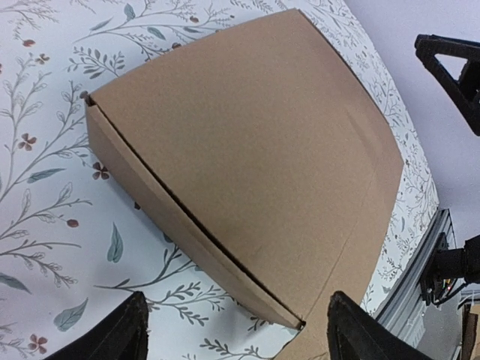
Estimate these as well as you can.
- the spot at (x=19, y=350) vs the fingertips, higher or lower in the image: lower
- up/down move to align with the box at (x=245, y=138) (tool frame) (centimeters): up 4
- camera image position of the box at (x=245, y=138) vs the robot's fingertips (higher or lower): higher
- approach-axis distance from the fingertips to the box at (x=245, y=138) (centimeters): 9
